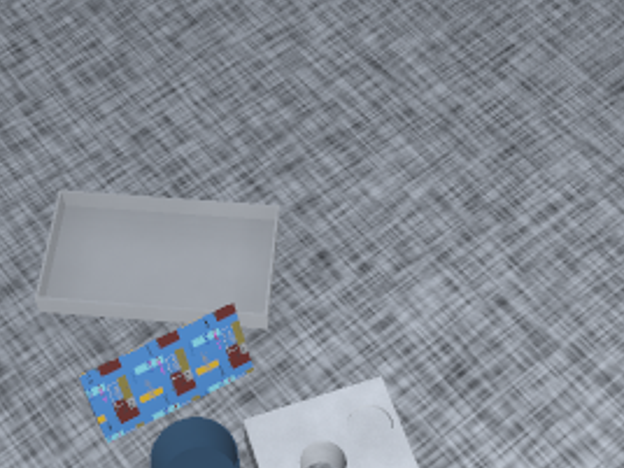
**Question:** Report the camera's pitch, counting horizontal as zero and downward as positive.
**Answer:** Roughly 59 deg.

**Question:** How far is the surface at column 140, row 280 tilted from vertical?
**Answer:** Roughly 90 deg.

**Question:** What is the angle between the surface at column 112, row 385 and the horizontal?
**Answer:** Roughly 67 deg.

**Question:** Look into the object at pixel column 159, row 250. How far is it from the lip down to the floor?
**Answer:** Roughly 0.022m.

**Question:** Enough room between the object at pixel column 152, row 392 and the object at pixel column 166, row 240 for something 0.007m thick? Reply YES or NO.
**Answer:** YES.

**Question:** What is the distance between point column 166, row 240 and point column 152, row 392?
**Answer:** Roughly 0.157m.

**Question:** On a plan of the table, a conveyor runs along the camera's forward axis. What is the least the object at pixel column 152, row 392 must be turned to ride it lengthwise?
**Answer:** Roughly 61 deg.

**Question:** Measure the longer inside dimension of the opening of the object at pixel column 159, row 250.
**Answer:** Roughly 0.192m.

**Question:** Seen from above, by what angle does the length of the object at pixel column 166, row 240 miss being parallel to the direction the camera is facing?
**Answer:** Roughly 86 deg.

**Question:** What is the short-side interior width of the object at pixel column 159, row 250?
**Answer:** Roughly 0.105m.

